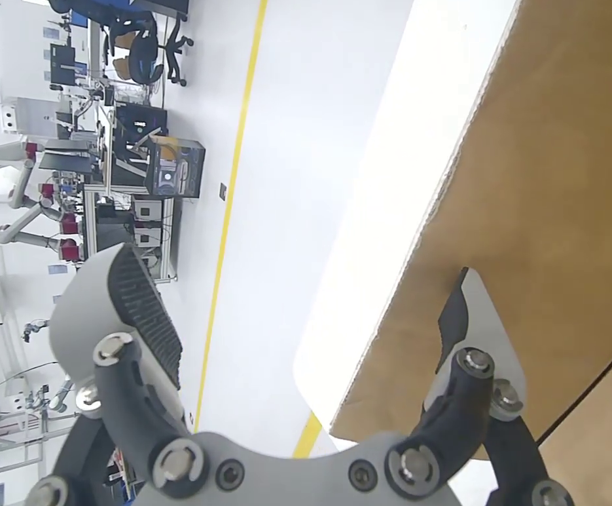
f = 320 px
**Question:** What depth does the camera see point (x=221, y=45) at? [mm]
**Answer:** ~2283 mm

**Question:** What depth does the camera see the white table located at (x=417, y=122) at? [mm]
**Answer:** ~397 mm

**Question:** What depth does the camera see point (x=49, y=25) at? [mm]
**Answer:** ~4569 mm

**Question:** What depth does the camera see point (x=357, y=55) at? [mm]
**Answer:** ~1277 mm

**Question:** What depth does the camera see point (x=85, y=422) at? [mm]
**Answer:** ~72 mm

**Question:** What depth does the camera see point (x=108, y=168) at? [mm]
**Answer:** ~2514 mm

